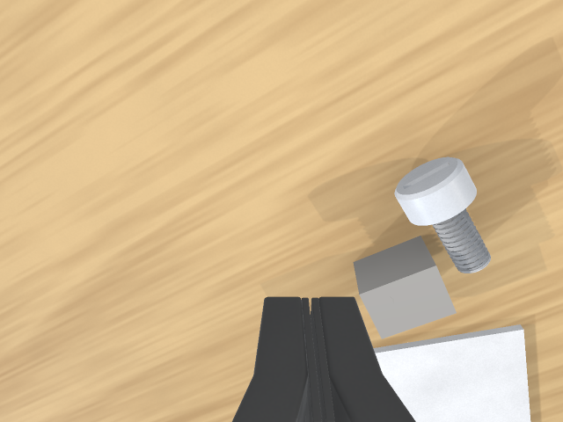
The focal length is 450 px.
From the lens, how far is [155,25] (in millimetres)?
189

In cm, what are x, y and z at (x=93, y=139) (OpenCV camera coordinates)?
(-8.8, -3.4, 21.0)

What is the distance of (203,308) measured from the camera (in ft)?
0.797

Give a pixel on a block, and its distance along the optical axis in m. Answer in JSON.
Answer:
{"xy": [402, 287], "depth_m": 0.197}

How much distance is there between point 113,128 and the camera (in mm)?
207

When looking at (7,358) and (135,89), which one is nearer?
(135,89)

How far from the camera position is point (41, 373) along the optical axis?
268mm

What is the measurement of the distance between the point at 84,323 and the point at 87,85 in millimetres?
132

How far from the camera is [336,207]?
216 millimetres

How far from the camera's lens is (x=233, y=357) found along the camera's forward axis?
255mm

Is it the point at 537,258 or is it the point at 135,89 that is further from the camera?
the point at 537,258

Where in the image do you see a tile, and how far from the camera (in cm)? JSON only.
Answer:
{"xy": [461, 376], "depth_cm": 24.5}

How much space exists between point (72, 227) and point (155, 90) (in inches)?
3.34

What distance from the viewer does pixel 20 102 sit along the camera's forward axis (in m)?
0.205

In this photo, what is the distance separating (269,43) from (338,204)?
7.9 cm

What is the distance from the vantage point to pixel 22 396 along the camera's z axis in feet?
0.905

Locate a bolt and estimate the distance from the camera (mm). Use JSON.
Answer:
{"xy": [442, 200], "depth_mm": 180}

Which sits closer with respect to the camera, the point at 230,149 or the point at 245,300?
the point at 230,149

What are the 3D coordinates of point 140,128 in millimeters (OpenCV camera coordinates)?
(-65, -38, 207)

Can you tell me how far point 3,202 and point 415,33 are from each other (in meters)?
0.211
